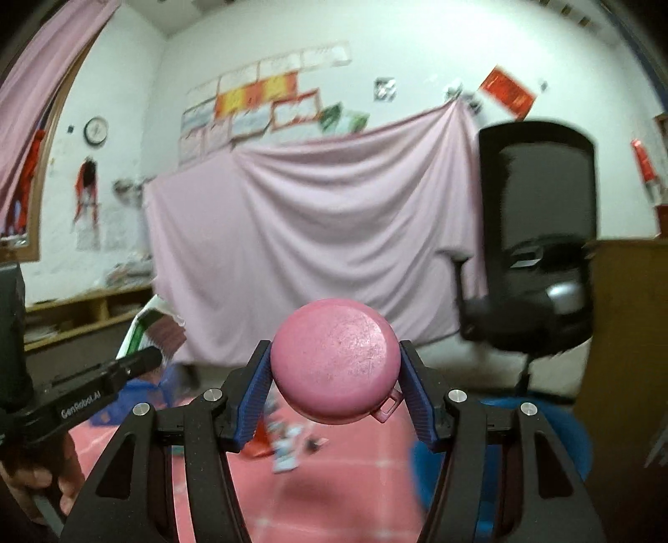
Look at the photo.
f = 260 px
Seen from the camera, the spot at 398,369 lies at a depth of 9.8 cm.
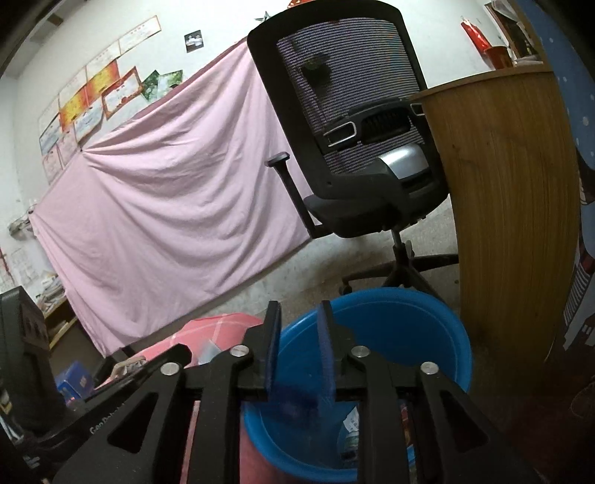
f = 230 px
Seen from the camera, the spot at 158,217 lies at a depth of 99.3 cm.
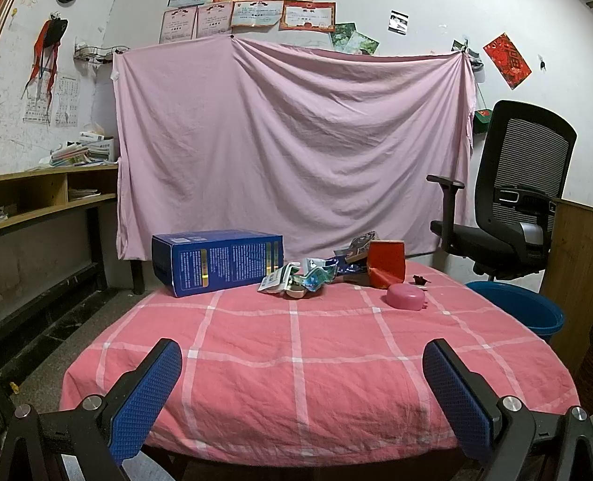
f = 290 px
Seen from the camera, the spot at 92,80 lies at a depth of 113.5 cm.
